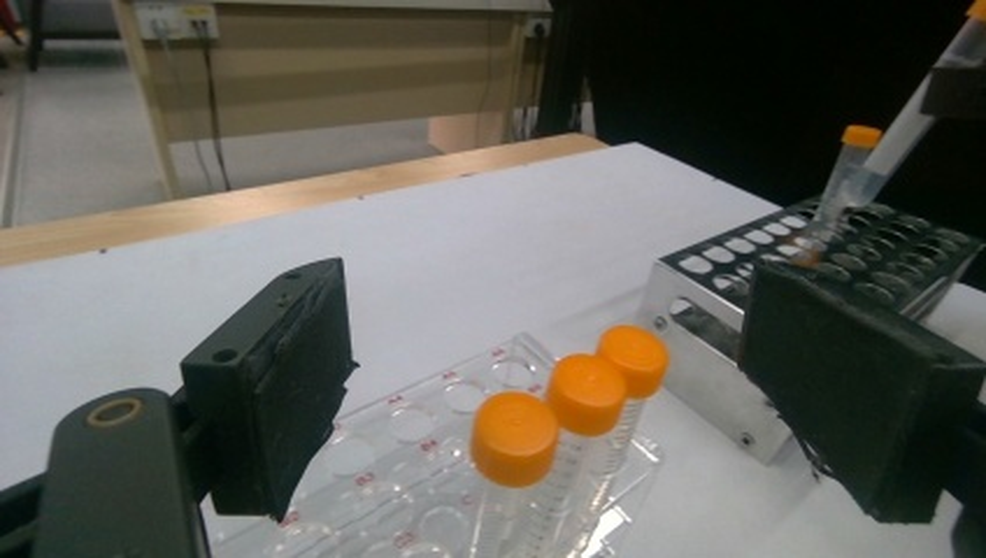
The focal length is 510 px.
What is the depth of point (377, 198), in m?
0.473
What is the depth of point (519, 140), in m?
1.983
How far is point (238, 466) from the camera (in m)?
0.067
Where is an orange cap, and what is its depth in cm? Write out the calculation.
Position in the image: (515, 424)
Edge pixels: (508, 484), (520, 394)
Span in pixels = √((520 − 508)² + (484 − 394)²) = 91 px
True span ≈ 2.1 cm
Distance from the camera = focal length × true span ÷ span in pixels = 510 × 2.1 ÷ 91 = 11.8 cm
